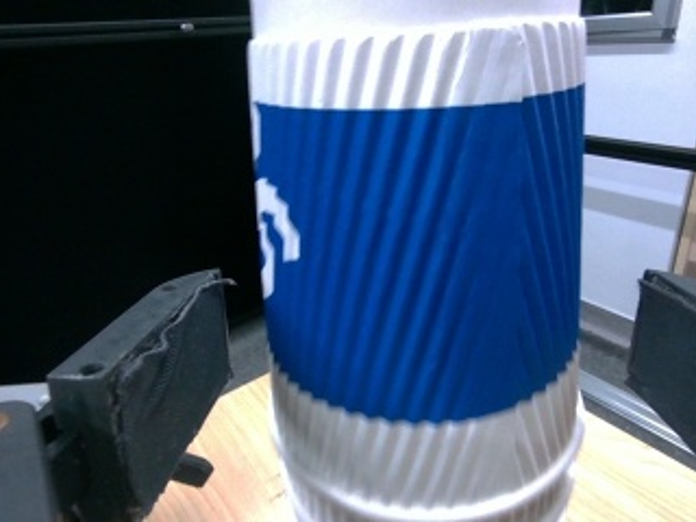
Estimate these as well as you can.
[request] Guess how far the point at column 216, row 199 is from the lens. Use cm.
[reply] 137.4 centimetres, roughly.
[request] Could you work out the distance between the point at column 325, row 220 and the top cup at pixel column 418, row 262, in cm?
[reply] It's about 1.7 centimetres.
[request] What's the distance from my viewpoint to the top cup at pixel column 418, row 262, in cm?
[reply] It's about 7.3 centimetres away.
